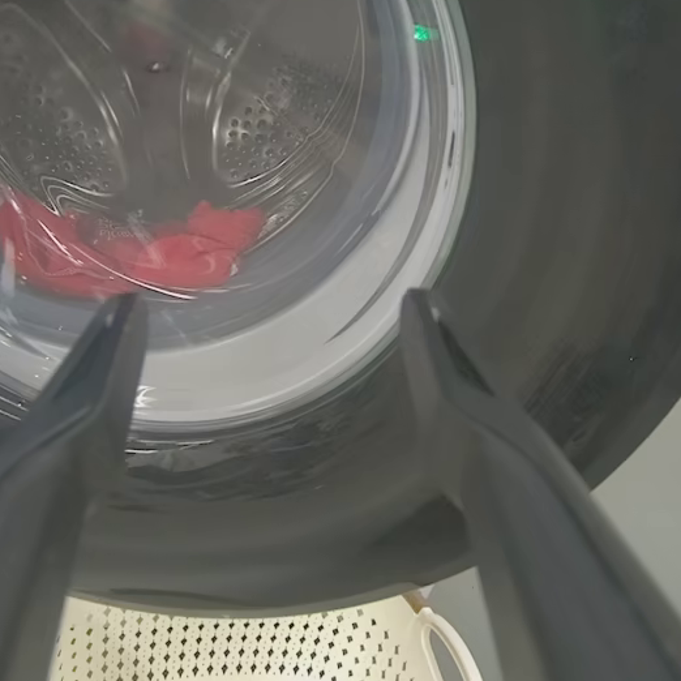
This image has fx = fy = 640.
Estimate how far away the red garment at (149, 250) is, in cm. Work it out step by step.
Real span ≈ 15.1 cm
Edges: (0, 242), (237, 255)
Span in pixels = √((237 − 0)² + (255 − 242)²) = 237 px
Depth = focal length × real span ÷ span in pixels = 640 × 15.1 ÷ 237 = 40.8 cm
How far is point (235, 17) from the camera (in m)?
0.357
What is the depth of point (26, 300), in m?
0.396
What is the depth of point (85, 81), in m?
0.374
